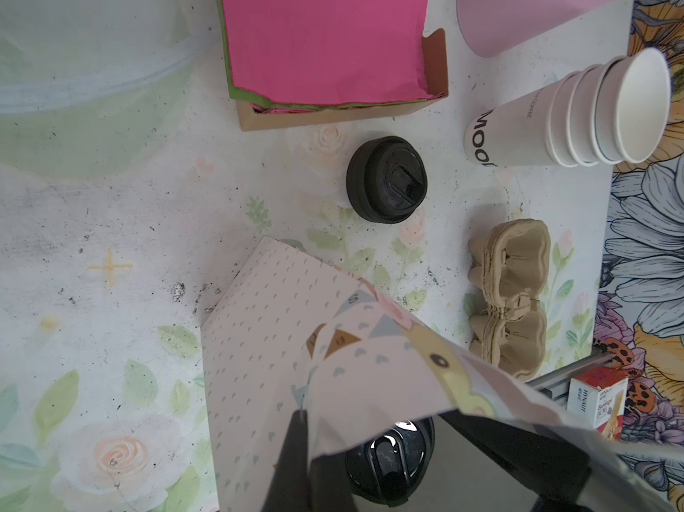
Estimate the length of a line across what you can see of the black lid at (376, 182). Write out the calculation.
True size ≈ 9.0 cm
Endpoints: (347, 190), (425, 171)
Size in pixels = √((425 - 347)² + (190 - 171)²) = 80 px
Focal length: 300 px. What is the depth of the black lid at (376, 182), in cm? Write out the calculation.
Distance from the camera = focal length × true size / size in pixels = 300 × 9.0 / 80 = 33.8 cm
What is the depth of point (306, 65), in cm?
26.1
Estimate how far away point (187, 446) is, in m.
0.312
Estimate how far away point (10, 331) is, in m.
0.243
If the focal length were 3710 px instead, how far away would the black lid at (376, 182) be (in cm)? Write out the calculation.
Distance from the camera = focal length × true size / size in pixels = 3710 × 9.0 / 80 = 417.4 cm
